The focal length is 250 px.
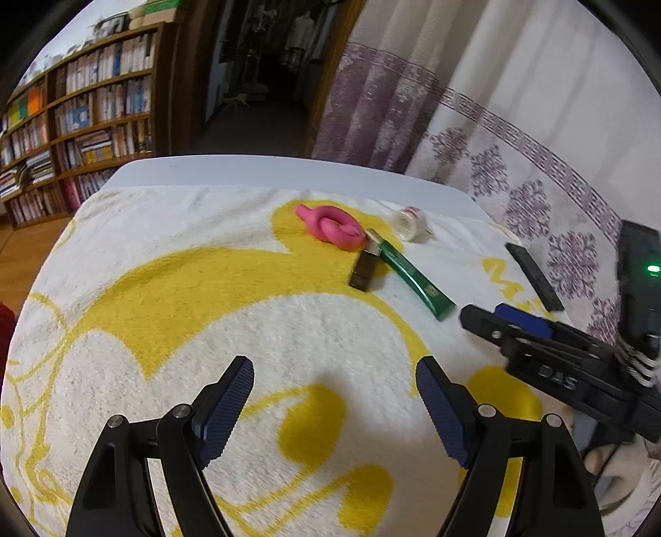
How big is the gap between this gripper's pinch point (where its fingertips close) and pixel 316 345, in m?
0.057

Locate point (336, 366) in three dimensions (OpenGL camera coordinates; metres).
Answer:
(0.002, -0.055, -0.178)

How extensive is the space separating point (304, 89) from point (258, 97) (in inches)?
29.36

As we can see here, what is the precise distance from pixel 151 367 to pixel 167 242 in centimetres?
13.0

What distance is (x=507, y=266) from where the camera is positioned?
0.358 m

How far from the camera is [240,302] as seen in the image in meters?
0.192

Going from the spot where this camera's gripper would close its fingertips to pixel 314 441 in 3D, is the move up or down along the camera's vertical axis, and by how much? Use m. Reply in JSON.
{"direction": "down", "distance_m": 0.059}

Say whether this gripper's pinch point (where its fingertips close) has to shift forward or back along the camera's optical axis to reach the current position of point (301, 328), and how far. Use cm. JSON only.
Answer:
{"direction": "forward", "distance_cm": 6.1}

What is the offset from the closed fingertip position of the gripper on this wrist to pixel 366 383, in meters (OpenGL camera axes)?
(0.023, -0.032, -0.044)

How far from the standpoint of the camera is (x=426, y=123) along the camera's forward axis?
19.73 inches

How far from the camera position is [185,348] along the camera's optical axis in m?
0.153

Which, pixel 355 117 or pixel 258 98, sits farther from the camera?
pixel 258 98

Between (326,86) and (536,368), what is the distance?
1350mm

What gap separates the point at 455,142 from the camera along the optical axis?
0.507 metres

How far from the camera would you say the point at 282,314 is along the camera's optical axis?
0.195 m

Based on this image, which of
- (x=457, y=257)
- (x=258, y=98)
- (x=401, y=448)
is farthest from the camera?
(x=258, y=98)

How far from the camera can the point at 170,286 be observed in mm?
181

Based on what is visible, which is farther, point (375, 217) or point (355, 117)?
point (355, 117)

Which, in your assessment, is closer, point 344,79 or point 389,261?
point 389,261

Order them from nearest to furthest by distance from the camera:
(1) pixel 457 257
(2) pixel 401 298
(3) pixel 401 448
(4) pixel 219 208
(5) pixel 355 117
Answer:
(3) pixel 401 448 → (2) pixel 401 298 → (4) pixel 219 208 → (1) pixel 457 257 → (5) pixel 355 117

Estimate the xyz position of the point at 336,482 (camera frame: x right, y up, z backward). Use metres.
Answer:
(0.001, -0.116, -0.122)

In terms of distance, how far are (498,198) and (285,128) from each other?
8.646ft

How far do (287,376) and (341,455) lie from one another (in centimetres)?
6.4

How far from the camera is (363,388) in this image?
0.561ft

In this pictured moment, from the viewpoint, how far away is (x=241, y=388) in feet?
0.321

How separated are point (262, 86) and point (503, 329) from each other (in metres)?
4.039

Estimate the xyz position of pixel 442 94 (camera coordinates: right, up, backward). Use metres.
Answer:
(0.259, 0.468, -0.431)
